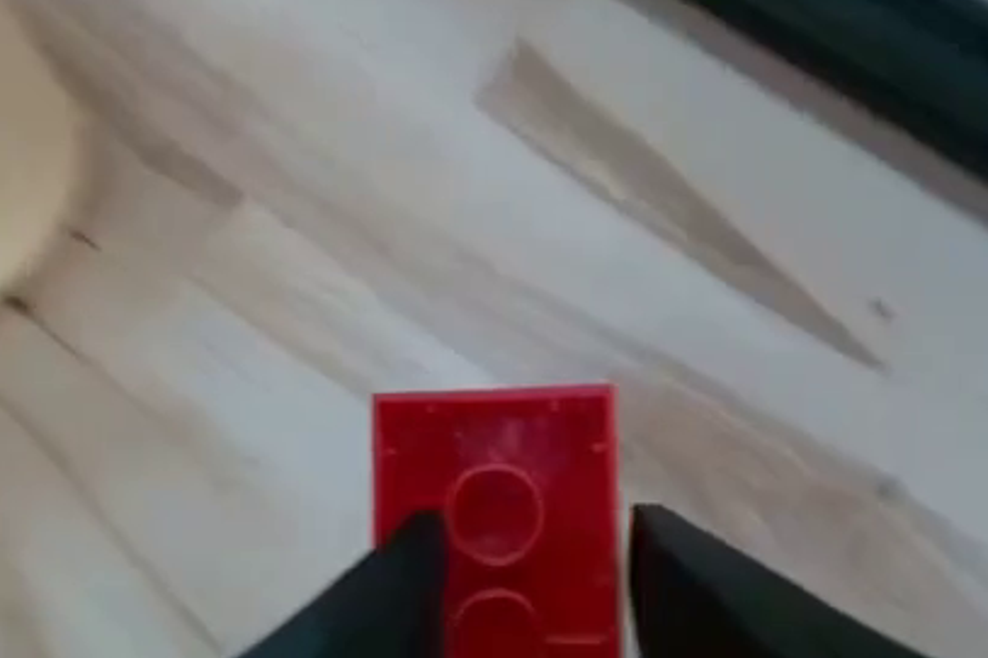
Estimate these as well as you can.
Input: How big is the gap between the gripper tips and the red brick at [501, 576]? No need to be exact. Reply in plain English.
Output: 0.01 meters.
